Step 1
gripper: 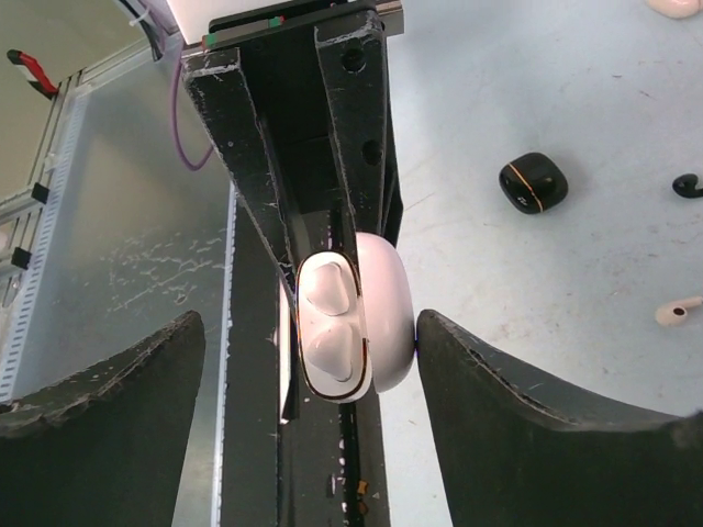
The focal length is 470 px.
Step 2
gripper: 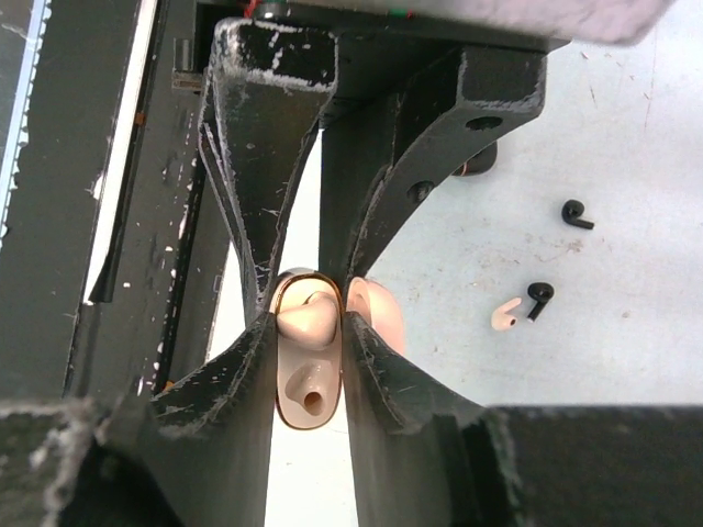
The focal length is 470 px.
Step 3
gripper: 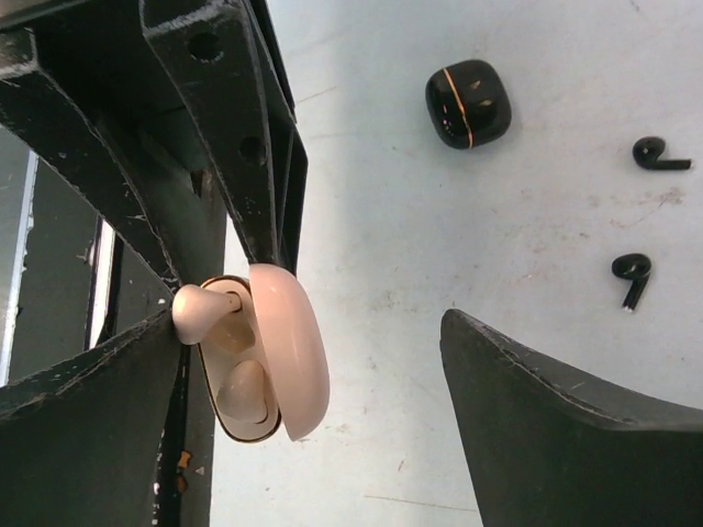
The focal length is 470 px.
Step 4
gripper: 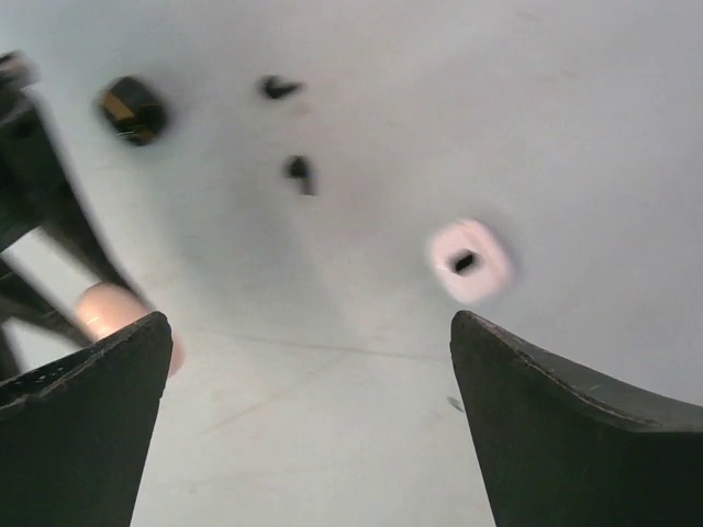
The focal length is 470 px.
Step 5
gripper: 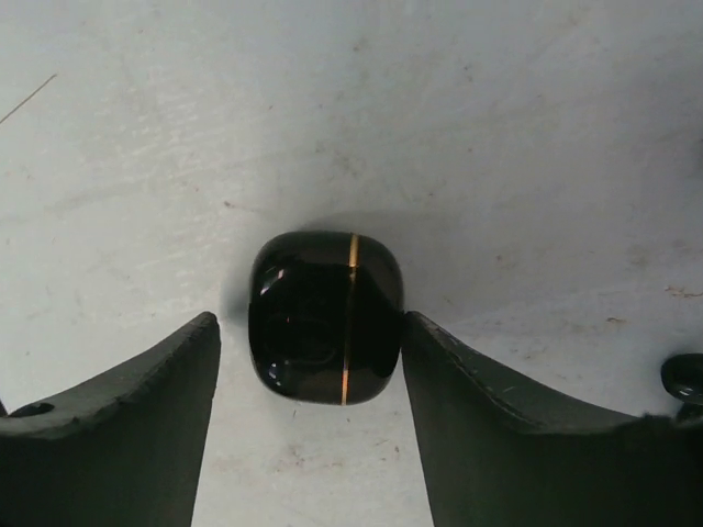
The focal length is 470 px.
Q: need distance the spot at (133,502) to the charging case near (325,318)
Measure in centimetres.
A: 7 cm.
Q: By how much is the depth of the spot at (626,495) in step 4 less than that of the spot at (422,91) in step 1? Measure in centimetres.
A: 45 cm.
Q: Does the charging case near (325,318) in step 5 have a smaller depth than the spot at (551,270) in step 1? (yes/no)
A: Yes.
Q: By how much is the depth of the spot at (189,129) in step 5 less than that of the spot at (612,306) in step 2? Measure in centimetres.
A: 27 cm.
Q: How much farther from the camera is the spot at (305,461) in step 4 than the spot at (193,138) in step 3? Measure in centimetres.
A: 15 cm.
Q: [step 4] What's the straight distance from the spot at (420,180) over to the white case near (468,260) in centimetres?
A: 7 cm.
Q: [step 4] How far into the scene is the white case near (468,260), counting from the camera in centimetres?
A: 32 cm.
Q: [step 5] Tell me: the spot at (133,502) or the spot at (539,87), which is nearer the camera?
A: The spot at (133,502).
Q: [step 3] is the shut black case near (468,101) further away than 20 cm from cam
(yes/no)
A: Yes.
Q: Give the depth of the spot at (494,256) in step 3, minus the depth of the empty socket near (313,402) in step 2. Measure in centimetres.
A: 13 cm.
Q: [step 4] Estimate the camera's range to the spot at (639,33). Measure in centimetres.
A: 37 cm.
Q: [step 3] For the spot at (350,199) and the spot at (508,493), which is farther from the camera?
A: The spot at (350,199).
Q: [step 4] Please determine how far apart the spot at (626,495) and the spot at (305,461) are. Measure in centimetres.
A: 27 cm.
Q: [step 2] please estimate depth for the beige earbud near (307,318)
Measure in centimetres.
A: 14 cm.
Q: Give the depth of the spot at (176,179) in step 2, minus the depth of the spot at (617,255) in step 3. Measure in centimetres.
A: 5 cm.
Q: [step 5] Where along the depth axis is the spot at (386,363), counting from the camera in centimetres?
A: 14 cm.
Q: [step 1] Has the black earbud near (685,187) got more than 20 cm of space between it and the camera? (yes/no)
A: Yes.
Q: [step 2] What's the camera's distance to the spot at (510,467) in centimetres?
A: 3 cm.
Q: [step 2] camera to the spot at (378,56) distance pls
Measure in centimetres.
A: 10 cm.
